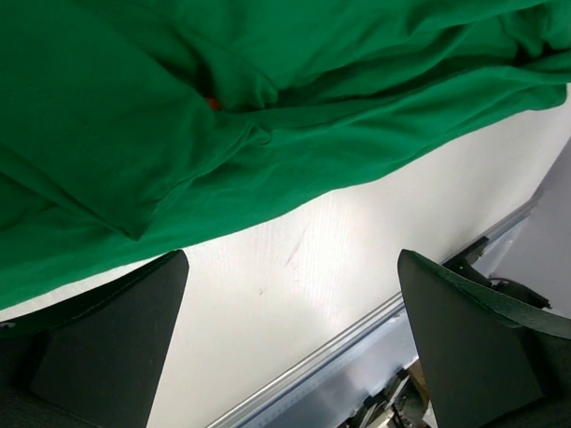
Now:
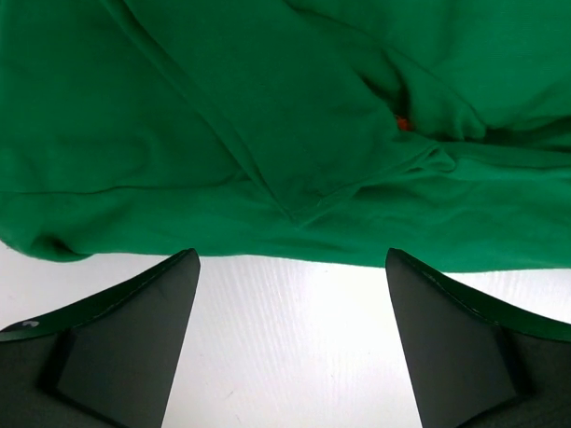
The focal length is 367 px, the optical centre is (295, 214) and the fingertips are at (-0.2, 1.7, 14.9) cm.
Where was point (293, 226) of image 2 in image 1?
[131, 239]
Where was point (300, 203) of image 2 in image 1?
[137, 216]
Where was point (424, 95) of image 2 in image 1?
[224, 71]
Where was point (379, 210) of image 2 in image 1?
[207, 191]
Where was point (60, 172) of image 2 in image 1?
out of view
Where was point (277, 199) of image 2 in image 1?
[103, 218]
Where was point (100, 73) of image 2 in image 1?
out of view
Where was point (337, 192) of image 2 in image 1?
[171, 192]
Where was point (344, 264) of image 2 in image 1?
[187, 246]
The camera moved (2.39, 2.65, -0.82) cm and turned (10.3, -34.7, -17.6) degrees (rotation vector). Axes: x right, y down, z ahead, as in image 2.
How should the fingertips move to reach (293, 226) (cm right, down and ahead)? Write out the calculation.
Same point in image 1: (131, 239)
Lens distortion: small
Without the rotation = (131, 239) rotated by (-10.3, 34.7, 17.6) degrees = (350, 288)
Disparity in y = 288 − 226 = 62 px
Pixels from centre = 288 − 214 = 74 px
Depth = (focal length × move down − pixels from centre × move ahead) / disparity = (367 × 2.65 − 74 × (-0.82)) / 62 = (972.55 − (-60.68)) / 62 = 1033.23 / 62 = 16.7 cm
Right of the camera = (x − centre x) × depth / focal length = (293 − 295) × 16.7 / 367 = -0.1 cm
Down from the camera = (y − centre y) × depth / focal length = (226 − 214) × 16.7 / 367 = 0.5 cm
From the fingertips = (right, down, depth) − fingertips = (-0.1, 0.5, 16.7) − (-0.2, 1.7, 14.9) = (0.1, -1.2, 1.8) cm
Would closing now pinch that exact spot? no
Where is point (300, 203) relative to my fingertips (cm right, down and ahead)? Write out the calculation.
Same point in image 1: (137, 216)
Lens distortion: small
Without the rotation = (137, 216) rotated by (-10.3, 34.7, 17.6) degrees = (362, 270)
Disparity in y = 270 − 203 = 67 px
Pixels from centre = 270 − 214 = 56 px
Depth = (focal length × move down − pixels from centre × move ahead) / disparity = (367 × 2.65 − 56 × (-0.82)) / 67 = (972.55 − (-45.92)) / 67 = 1018.47 / 67 = 15.2 cm
Right of the camera = (x − centre x) × depth / focal length = (300 − 295) × 15.2 / 367 = 0.2 cm
Down from the camera = (y − centre y) × depth / focal length = (203 − 214) × 15.2 / 367 = -0.5 cm
From the fingertips = (right, down, depth) − fingertips = (0.2, -0.5, 15.2) − (-0.2, 1.7, 14.9) = (0.4, -2.2, 0.3) cm
Would closing now pinch that exact spot? no
